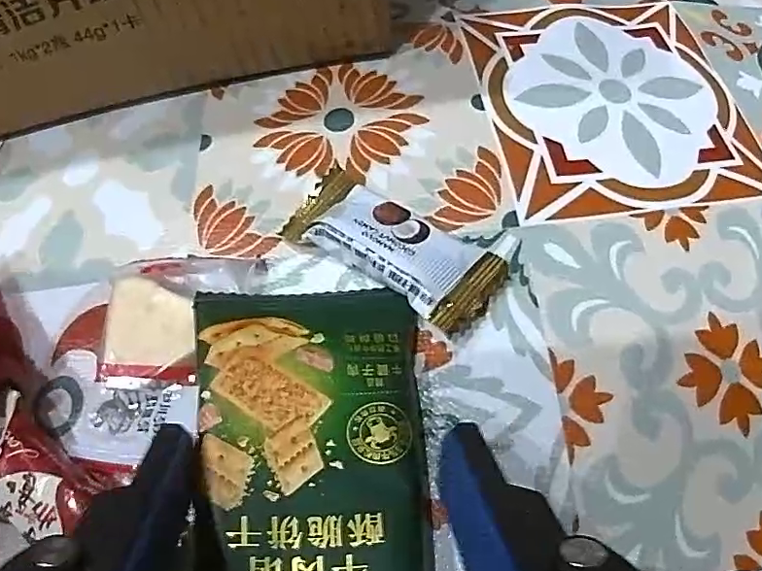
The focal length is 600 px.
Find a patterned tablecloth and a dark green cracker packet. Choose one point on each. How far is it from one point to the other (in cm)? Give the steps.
Patterned tablecloth: at (649, 113), depth ~ 16.5 cm
Dark green cracker packet: at (314, 443), depth ~ 11.9 cm
Difference in the image plane ~ 13.7 cm
Depth difference = 16.5 - 11.9 = 4.6 cm
Distance = sqrt(difference in the image plane**2 + depth difference**2) = sqrt(13.7**2 + 4.6**2) = 14.5 cm
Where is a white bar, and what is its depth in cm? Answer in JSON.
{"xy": [397, 249], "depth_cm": 14.4}
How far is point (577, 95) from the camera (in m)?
0.174
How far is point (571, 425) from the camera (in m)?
0.124
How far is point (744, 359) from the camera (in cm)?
12.1
